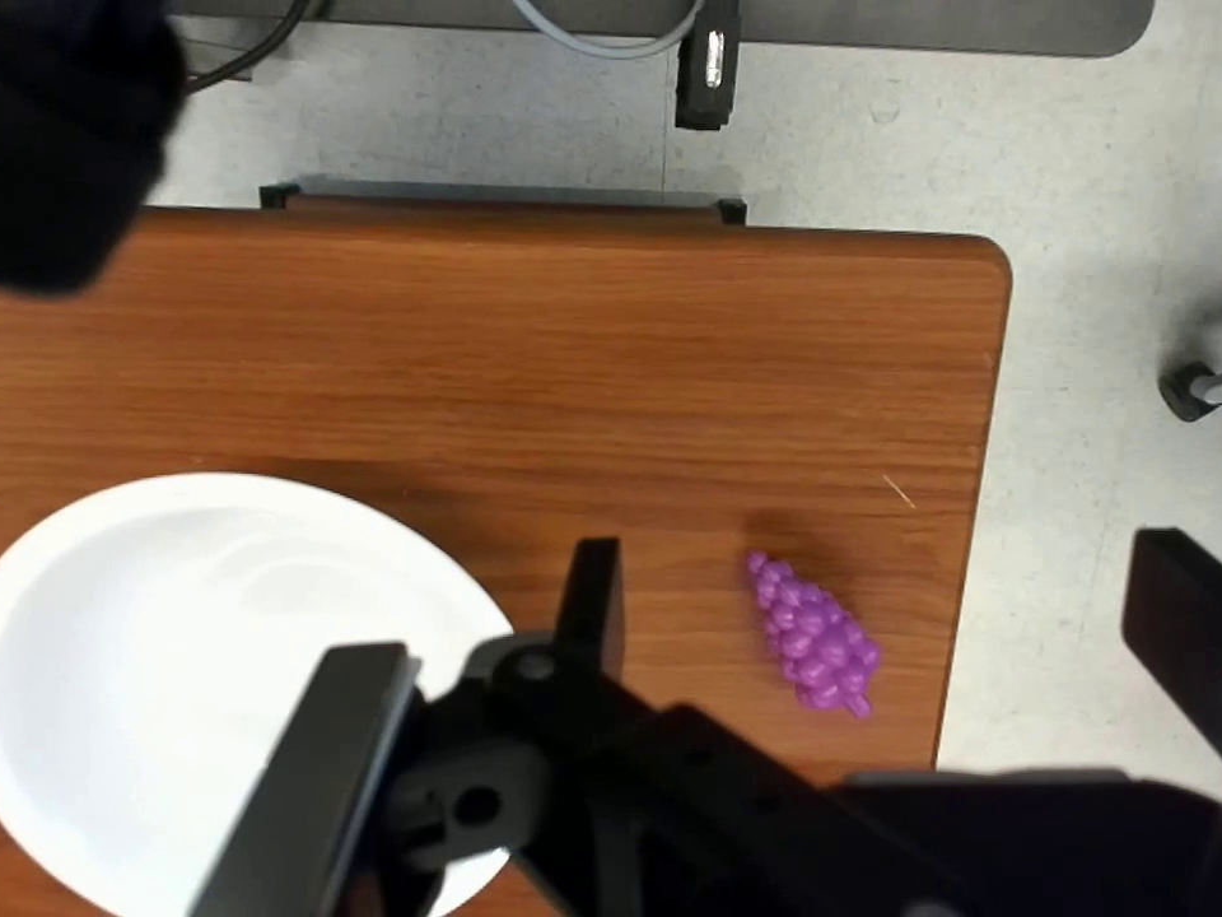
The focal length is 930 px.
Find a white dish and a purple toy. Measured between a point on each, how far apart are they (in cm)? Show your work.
White dish: pixel (159, 613), depth ~ 38.4 cm
Purple toy: pixel (821, 645), depth ~ 38.6 cm
Difference in the image plane ~ 27.3 cm
Depth difference = 38.6 - 38.4 = 0.2 cm
Straight-line distance = sqrt(difference in the image plane**2 + depth difference**2) = sqrt(27.3**2 + 0.2**2) = 27.3 cm
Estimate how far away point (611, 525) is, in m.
0.402
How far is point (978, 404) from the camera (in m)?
0.389
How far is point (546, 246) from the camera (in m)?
0.357
